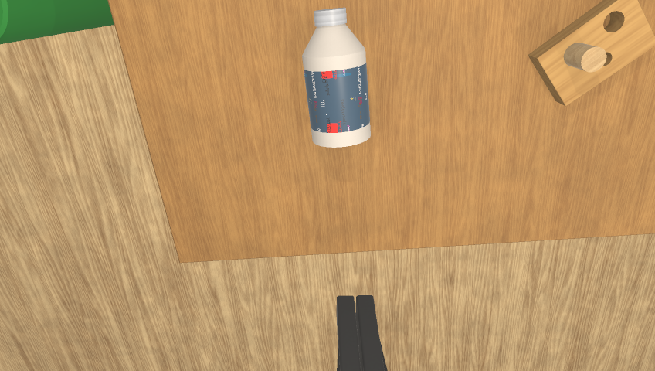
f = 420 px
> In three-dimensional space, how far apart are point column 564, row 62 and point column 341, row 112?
9 in.
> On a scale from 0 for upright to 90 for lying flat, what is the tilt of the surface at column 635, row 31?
90°.
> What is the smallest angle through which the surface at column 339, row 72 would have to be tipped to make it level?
7°.
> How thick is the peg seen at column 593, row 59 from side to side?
1 in.
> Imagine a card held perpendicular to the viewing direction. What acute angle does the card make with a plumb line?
65°.
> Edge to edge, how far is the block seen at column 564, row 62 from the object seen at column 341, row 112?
7 in.
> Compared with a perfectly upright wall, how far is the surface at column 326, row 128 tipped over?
63°.
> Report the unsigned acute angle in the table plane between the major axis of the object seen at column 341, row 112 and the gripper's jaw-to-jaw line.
84°.
